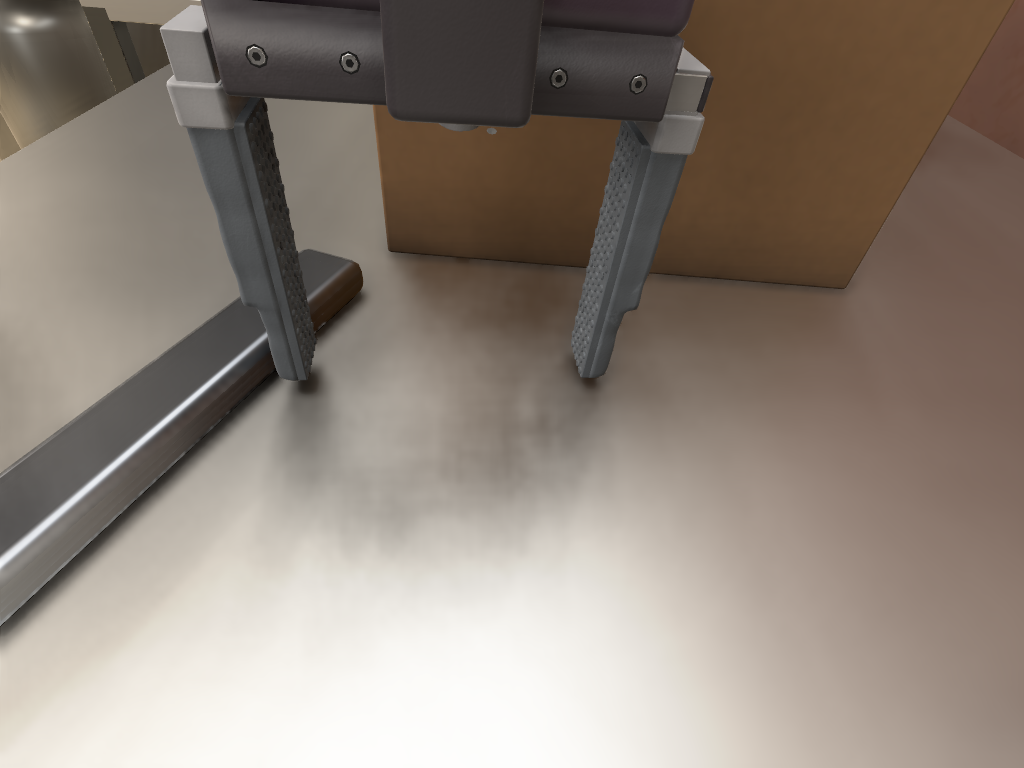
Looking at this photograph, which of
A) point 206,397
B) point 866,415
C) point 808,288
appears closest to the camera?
point 206,397

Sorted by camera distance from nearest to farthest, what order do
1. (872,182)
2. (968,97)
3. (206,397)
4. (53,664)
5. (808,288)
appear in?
(53,664) → (206,397) → (872,182) → (808,288) → (968,97)

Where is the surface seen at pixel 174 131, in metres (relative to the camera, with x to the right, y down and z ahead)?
(-0.254, -0.190, 0.406)

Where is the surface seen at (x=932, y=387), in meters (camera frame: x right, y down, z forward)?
(0.195, 0.002, 0.249)

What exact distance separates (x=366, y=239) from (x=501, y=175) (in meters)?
0.09

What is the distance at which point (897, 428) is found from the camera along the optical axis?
0.750 feet

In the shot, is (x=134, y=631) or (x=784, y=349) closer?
(x=134, y=631)

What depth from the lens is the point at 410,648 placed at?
0.15 m

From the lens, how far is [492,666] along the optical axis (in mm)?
151

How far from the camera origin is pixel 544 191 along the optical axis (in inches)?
10.74

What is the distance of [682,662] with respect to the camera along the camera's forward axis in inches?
6.09

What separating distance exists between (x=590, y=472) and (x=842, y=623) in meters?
0.09

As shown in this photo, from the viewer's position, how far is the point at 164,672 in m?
0.14

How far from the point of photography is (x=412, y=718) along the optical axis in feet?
0.46

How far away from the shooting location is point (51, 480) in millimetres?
164

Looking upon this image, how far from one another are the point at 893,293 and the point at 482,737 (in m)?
0.32

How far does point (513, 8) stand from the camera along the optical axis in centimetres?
10.4

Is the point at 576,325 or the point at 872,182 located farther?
the point at 872,182

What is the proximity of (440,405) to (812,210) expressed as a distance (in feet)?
0.70

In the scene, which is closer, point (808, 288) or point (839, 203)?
point (839, 203)

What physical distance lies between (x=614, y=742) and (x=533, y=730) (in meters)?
0.02

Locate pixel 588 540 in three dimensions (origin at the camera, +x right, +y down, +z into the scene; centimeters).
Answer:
(2.6, 5.3, 18.1)

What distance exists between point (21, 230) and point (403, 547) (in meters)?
0.30
